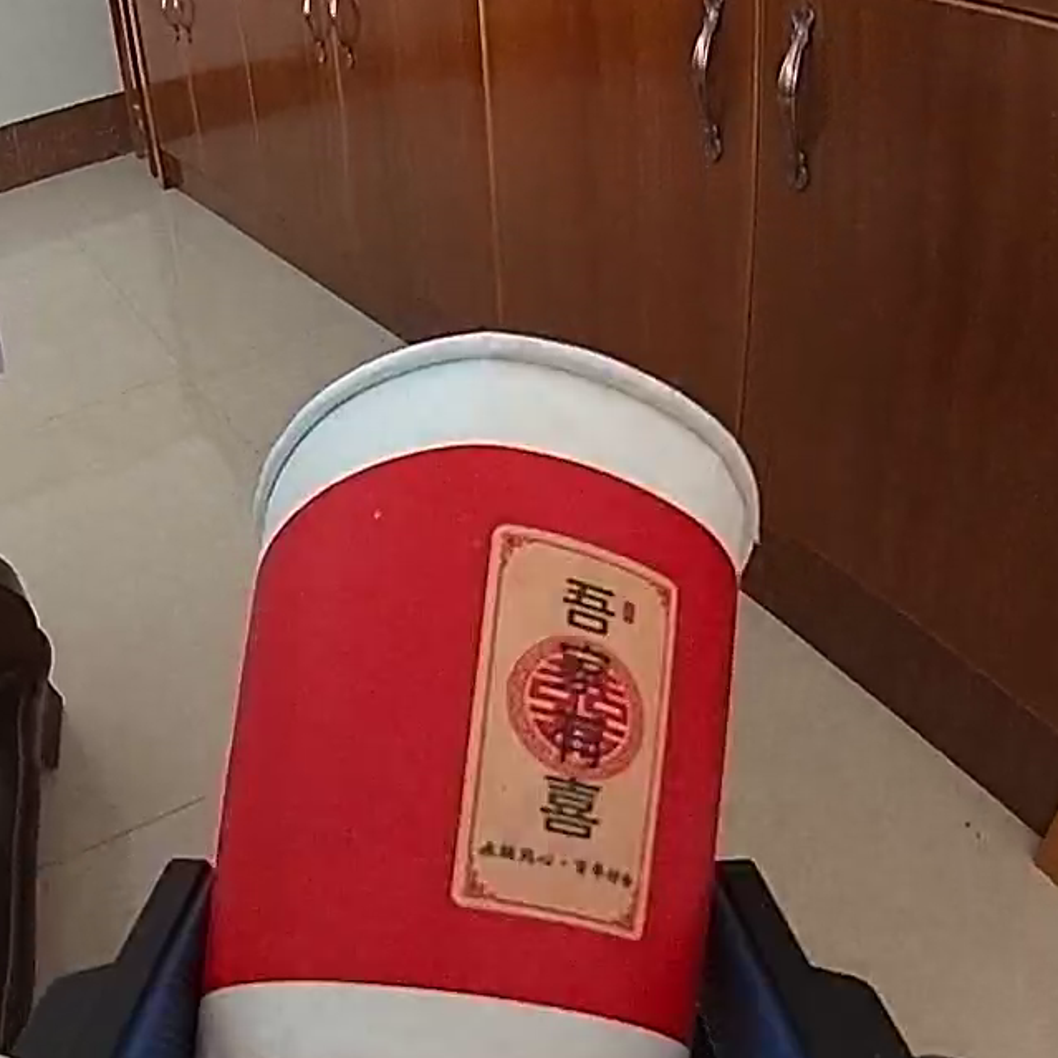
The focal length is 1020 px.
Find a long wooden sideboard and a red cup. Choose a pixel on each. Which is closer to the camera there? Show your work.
Long wooden sideboard: pixel (954, 78), depth ≈ 49.9 cm
Red cup: pixel (466, 848), depth ≈ 9.0 cm
Depths: 9.0 < 49.9
Closer: red cup
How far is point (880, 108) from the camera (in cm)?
56.1
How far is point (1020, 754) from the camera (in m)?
0.679
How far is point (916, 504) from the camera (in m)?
0.684
